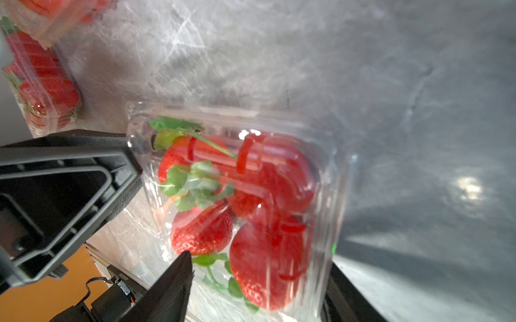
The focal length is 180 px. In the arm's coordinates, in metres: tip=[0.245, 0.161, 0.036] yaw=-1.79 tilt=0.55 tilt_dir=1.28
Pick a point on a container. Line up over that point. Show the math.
Container: at (45, 91)
Spot straight below the gripper: (275, 227)
Error right in the picture ≈ -0.224 m
Error up in the picture ≈ 0.066 m
Picture right, in the arm's axes = (cos(yaw), sin(yaw)) = (cos(-1.79), sin(-1.79)) = (-0.217, -0.976)
Picture up, in the arm's axes = (-sin(yaw), cos(yaw)) = (0.976, -0.217)
Move = error right * picture right + error up * picture up = -0.224 * (-0.217, -0.976) + 0.066 * (0.976, -0.217) = (0.113, 0.204) m
Target = tip + move = (0.245, 0.161) + (0.113, 0.204) = (0.358, 0.365) m
Length of the move = sqrt(0.113^2 + 0.204^2) = 0.233 m
Lined up before the move (within 0.02 m)? 0.233 >= 0.02, so no
